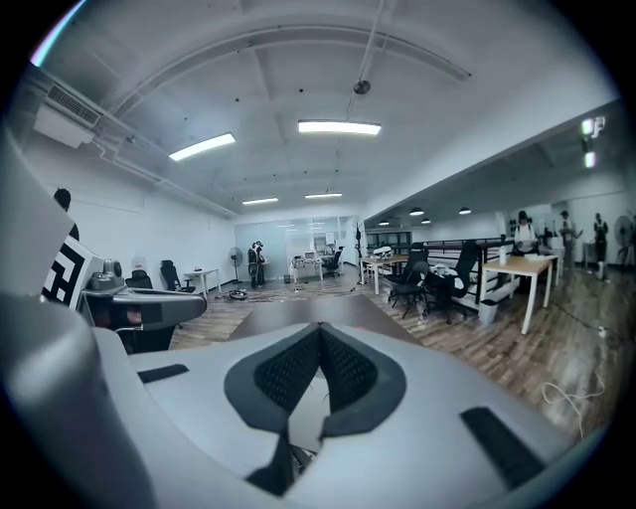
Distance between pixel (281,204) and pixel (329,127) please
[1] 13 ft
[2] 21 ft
[1]
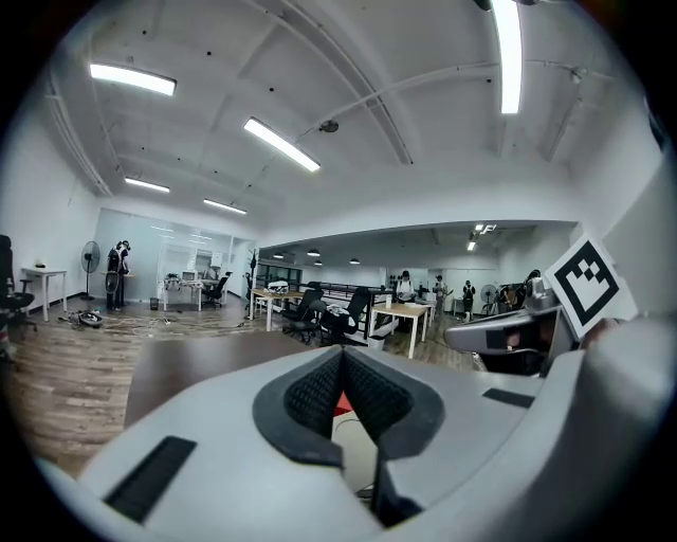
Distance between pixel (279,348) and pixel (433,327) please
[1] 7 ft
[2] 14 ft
[2]
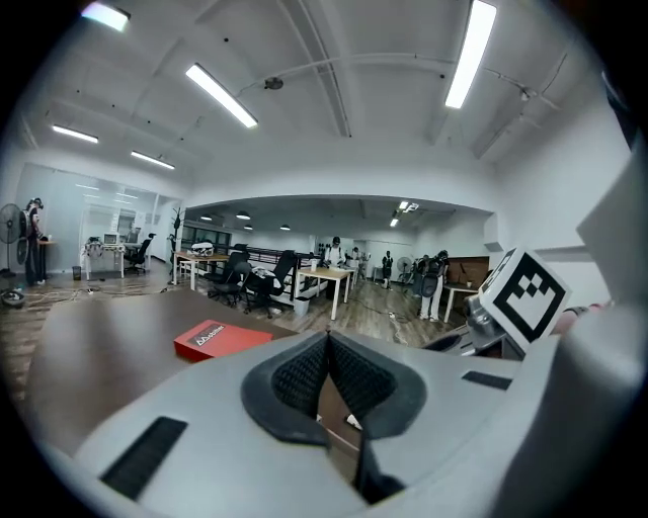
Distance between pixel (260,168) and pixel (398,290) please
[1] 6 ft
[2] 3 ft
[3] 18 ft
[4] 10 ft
[3]
